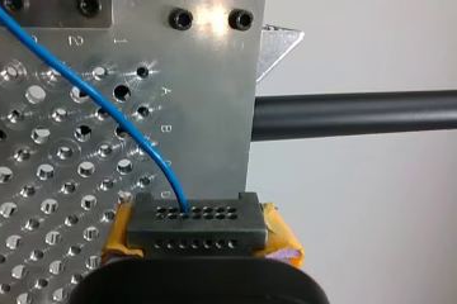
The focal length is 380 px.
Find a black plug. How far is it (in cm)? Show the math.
Location: (198, 219)
Endpoints: (127, 224), (264, 224)
Size in the image = 264 - 127 = 137 px
True size ≈ 4.0 cm
Distance = focal length × true size / size in the image = 380 × 4.0 / 137 = 11.1 cm
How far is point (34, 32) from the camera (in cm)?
17.0
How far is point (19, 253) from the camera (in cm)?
21.1
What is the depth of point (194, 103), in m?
0.201
